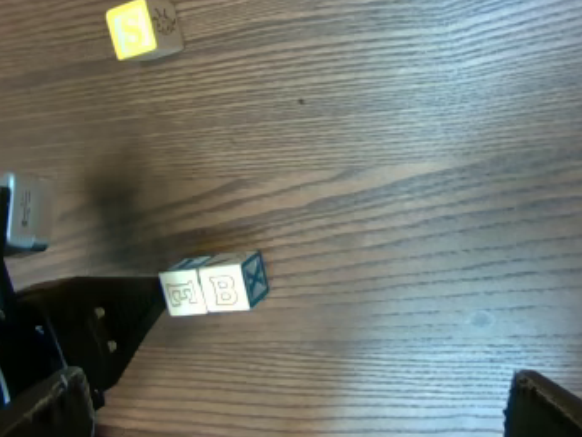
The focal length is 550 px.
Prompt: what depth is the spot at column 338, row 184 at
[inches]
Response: 12.9 inches

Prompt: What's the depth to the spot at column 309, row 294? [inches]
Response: 13.9 inches

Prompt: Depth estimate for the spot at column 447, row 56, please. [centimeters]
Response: 28.6 centimeters

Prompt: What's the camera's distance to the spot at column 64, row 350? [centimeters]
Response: 27.1 centimeters

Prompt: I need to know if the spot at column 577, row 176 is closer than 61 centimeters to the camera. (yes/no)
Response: yes

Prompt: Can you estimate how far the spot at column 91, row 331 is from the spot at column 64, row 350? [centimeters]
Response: 1.9 centimeters

